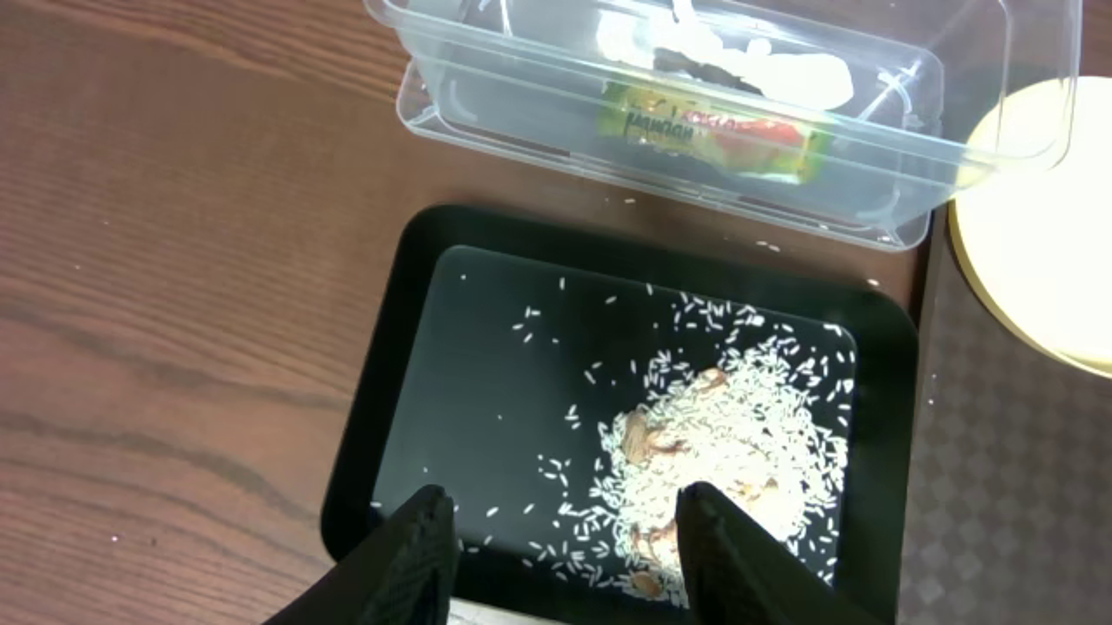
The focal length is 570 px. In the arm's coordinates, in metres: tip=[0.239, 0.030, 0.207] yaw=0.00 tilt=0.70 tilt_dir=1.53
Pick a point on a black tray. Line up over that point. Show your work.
Black tray: at (476, 389)
Going straight down, the gripper lands at: (544, 471)
Error right in the image ≈ -0.038 m
Error up in the image ≈ 0.044 m
Image right, in the arm's axes = (cos(yaw), sin(yaw)) = (cos(0.00), sin(0.00)) = (1.000, 0.000)
Image up, in the arm's axes = (-sin(yaw), cos(yaw)) = (0.000, 1.000)
Move = error right * image right + error up * image up = -0.038 * (1.000, 0.000) + 0.044 * (0.000, 1.000) = (-0.038, 0.044) m
New position = tip + move = (0.239, 0.030) + (-0.038, 0.044) = (0.201, 0.074) m
Length of the move = sqrt((-0.038)^2 + 0.044^2) = 0.058 m
Lined up before moving (within 0.02 m)? 0.058 >= 0.02, so no
